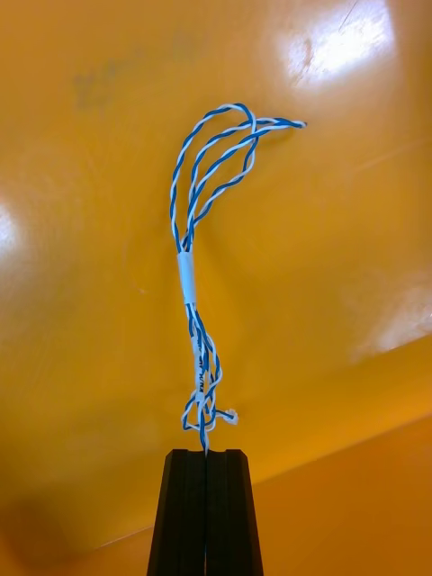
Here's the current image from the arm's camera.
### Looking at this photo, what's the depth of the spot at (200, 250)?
15.2 centimeters

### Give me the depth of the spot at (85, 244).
14.8 centimeters

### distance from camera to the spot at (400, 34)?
13.1 centimeters

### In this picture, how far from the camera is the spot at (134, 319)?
16.0 centimeters

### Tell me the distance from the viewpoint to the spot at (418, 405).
18.1 centimeters

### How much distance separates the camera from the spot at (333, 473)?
18.3 centimeters

